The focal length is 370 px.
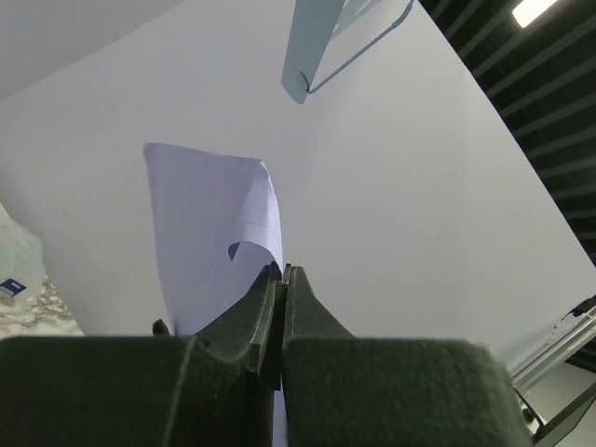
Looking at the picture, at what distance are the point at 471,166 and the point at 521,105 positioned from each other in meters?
0.47

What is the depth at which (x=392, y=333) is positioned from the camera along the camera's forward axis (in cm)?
72.6

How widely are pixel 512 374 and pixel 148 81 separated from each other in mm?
911

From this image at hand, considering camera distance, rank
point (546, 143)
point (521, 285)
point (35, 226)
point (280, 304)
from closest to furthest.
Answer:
point (280, 304) → point (35, 226) → point (521, 285) → point (546, 143)

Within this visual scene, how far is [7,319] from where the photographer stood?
0.51 metres

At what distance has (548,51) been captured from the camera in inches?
36.06

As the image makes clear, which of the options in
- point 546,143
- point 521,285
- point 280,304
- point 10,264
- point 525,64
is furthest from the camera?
point 546,143

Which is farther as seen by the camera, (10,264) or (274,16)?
(274,16)

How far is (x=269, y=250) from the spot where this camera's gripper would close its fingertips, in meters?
0.01

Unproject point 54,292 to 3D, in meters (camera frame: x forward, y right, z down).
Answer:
(0.654, -0.447, 0.117)

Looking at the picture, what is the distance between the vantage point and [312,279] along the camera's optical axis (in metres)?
0.72

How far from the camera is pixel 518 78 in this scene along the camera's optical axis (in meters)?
1.03

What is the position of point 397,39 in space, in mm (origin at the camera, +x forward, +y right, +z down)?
(795, 211, -413)

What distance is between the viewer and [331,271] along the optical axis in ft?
2.39

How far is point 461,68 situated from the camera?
2.631ft

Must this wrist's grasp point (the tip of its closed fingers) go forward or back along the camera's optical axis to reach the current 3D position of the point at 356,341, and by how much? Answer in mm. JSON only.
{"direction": "back", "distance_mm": 115}

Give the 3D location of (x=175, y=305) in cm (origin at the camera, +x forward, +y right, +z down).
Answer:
(19.6, -6.8, 4.2)

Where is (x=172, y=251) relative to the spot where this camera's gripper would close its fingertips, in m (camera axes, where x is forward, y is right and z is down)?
(0.042, -0.061, -0.006)

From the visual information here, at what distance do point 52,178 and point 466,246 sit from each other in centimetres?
84.8

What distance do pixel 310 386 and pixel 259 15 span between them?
0.89 metres

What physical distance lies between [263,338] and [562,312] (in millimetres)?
900

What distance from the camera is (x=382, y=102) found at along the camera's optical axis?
0.78m

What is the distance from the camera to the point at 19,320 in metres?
0.53

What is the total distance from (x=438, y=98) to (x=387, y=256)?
364 millimetres

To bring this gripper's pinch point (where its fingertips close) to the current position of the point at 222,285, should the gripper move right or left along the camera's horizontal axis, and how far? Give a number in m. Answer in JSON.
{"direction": "left", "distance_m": 0.030}

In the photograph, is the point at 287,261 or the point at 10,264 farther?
the point at 287,261

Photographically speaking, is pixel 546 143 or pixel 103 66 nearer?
pixel 103 66
